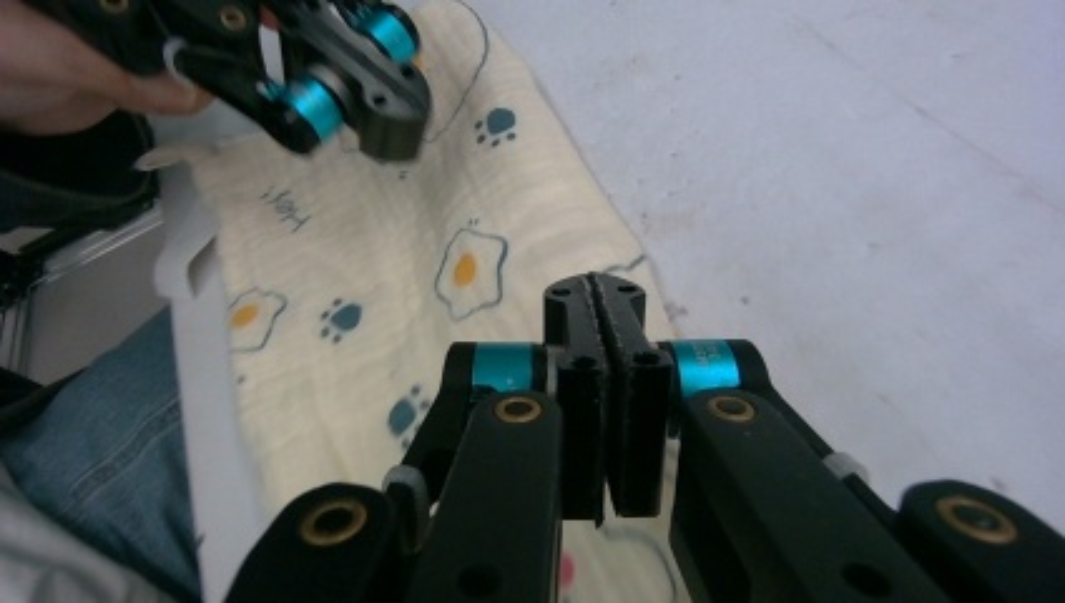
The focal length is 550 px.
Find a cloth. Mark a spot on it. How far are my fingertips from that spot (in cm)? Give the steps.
Where the fingertips would meet: pixel (574, 332), depth ~ 11.2 cm
Cloth: pixel (398, 257), depth ~ 19.6 cm
Forward = object depth - fingertip depth = 19.6 - 11.2 = 8.4 cm
Right of the fingertips ~ -5.7 cm
Down from the fingertips ~ -2.2 cm
Total distance = sqrt(forward**2 + right**2 + down**2) = sqrt(8.4**2 + (-5.7)**2 + (-2.2)**2) = 10.4 cm
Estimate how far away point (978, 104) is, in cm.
16.0
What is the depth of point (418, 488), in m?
0.069
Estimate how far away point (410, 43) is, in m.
0.145
